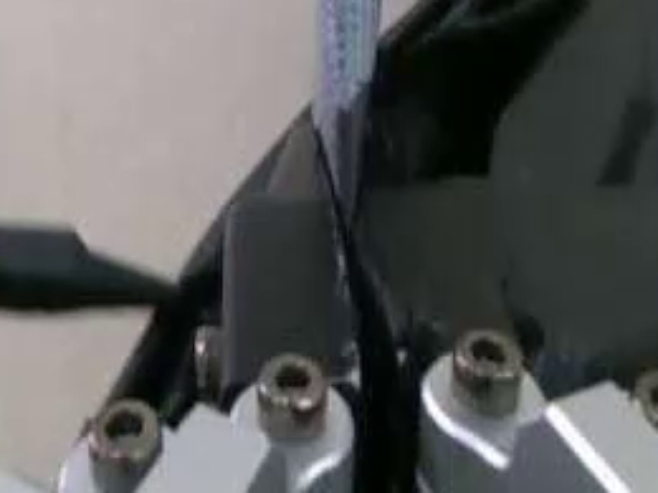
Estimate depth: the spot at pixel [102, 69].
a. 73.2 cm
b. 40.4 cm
b
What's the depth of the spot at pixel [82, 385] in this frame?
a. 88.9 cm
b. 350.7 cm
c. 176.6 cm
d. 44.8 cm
d
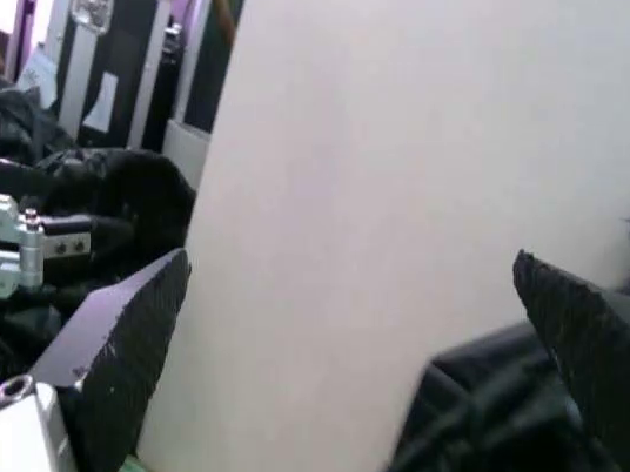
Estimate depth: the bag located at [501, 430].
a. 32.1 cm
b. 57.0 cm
a
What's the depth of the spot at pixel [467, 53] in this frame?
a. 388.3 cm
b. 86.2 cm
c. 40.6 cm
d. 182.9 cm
c
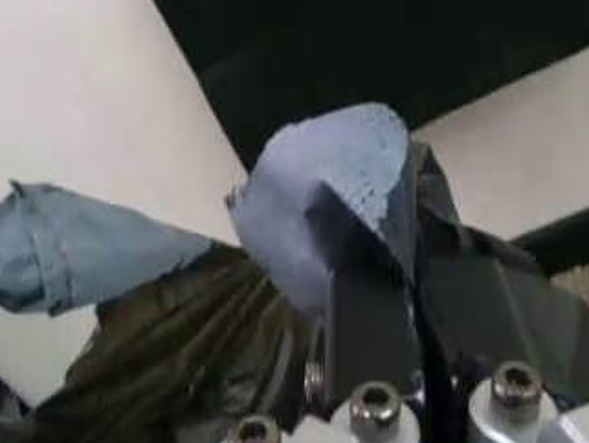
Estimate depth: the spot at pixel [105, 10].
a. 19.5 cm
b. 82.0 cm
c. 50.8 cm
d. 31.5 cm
c
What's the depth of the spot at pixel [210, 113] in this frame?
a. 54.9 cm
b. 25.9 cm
a
